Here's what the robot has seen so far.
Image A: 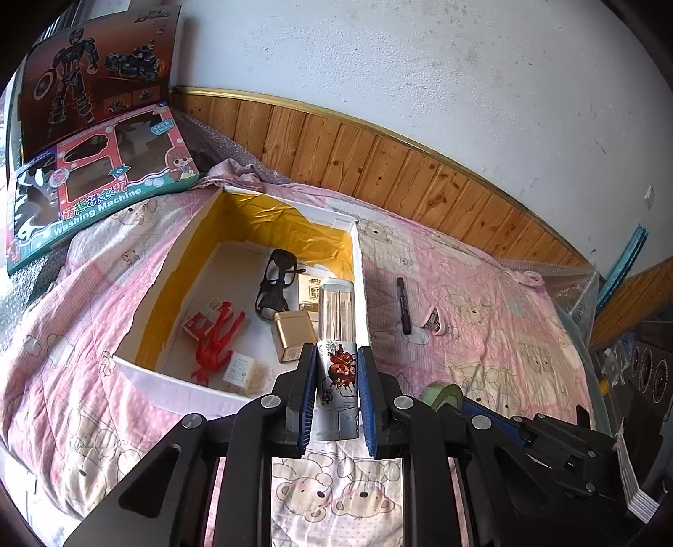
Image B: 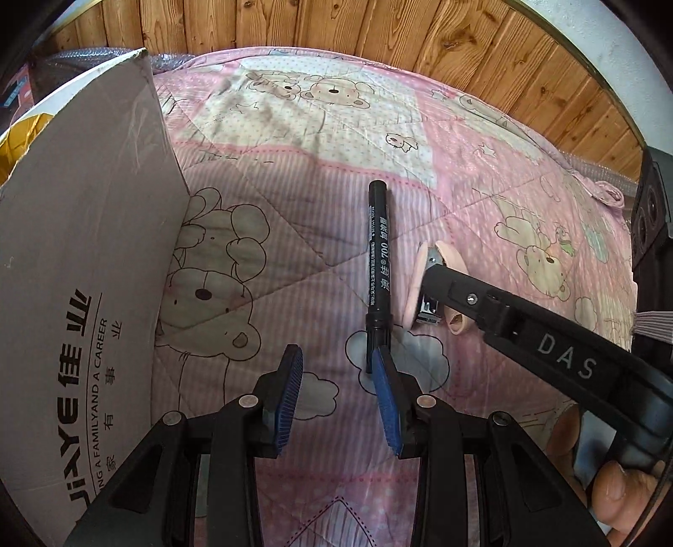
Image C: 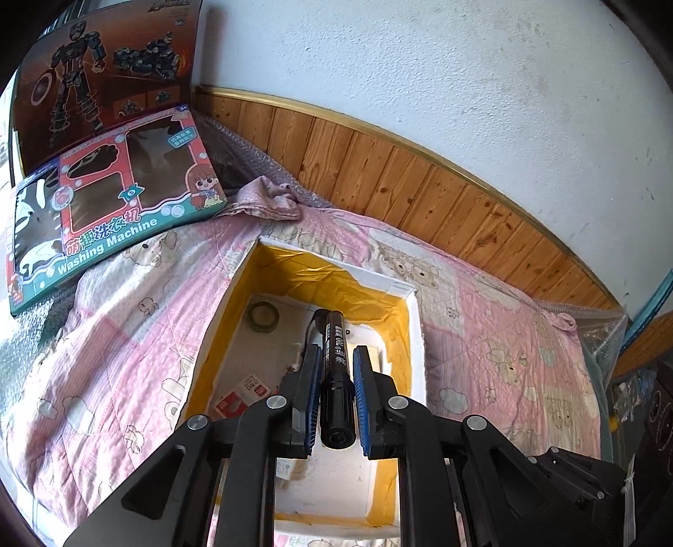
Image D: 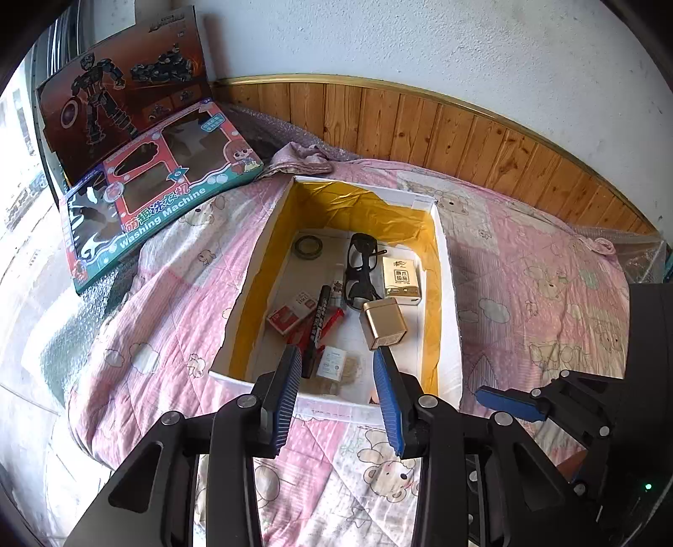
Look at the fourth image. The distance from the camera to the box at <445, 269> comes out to 28.5cm.
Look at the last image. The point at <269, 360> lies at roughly 32.3cm from the camera.
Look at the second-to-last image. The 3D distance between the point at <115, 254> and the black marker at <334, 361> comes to 40.5cm.
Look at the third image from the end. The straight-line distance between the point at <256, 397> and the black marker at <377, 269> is 10.1cm.
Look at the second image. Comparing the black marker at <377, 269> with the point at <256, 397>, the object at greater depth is the black marker at <377, 269>.
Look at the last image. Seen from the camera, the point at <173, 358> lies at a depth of 31.1cm.
